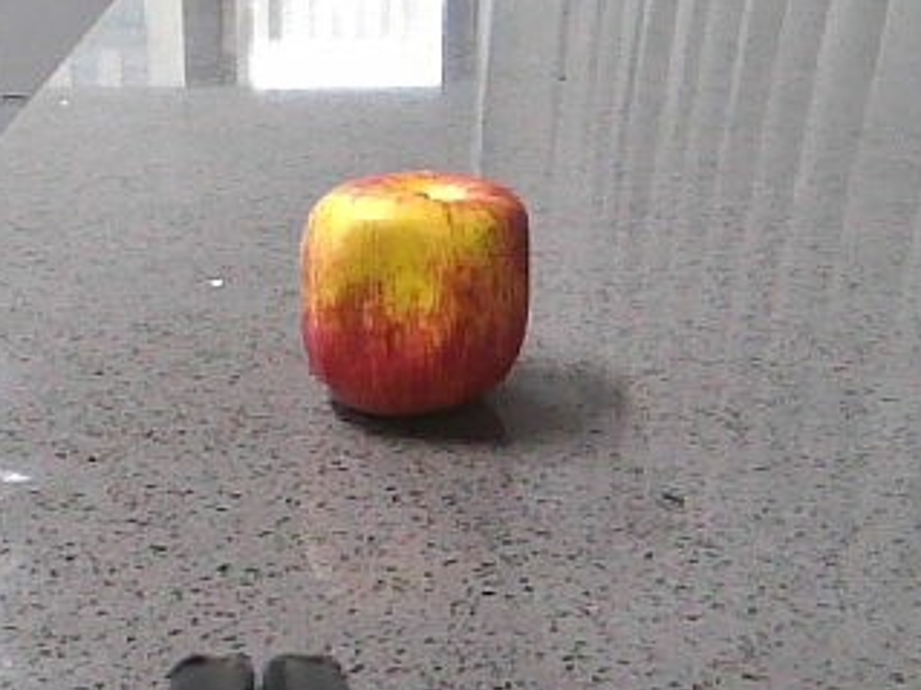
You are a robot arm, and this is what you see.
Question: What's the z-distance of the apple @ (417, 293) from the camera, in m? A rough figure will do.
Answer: 0.39 m

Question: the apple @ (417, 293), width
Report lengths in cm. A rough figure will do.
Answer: 6 cm

